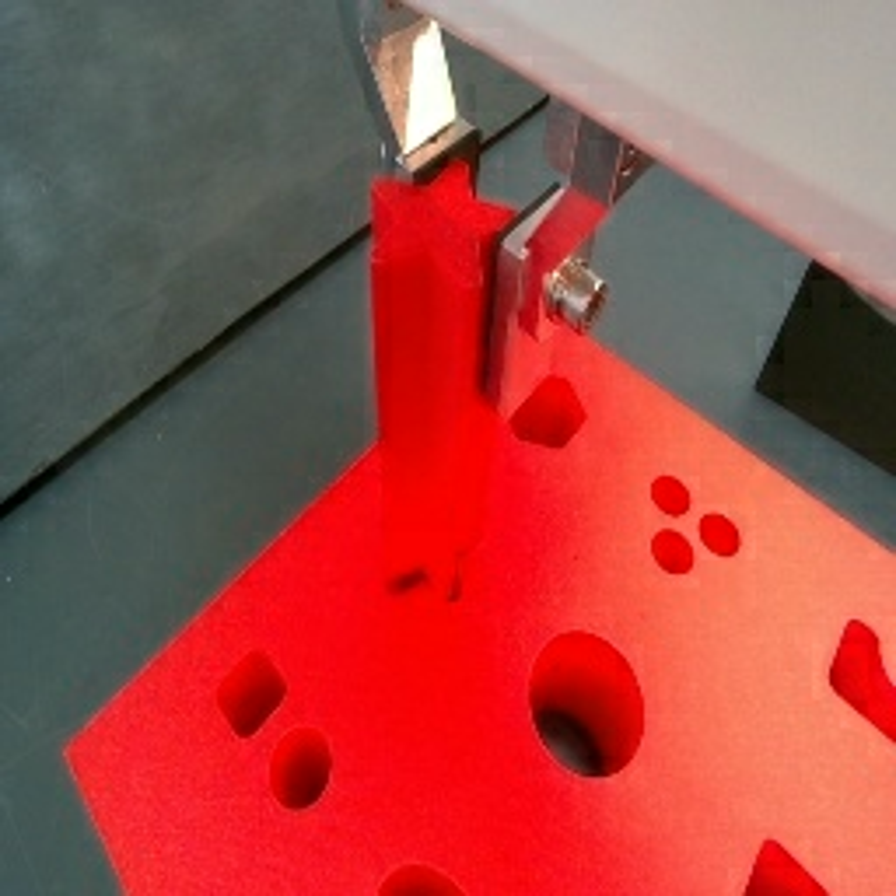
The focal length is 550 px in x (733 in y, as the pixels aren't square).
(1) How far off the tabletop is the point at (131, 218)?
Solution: 5 cm
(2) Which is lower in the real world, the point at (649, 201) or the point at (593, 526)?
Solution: The point at (649, 201)
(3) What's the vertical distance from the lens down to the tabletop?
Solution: 22 cm
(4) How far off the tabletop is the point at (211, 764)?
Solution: 5 cm
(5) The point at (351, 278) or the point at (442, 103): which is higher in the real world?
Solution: The point at (442, 103)
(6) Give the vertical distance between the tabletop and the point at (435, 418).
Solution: 12 cm
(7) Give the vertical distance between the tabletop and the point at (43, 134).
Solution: 9 cm
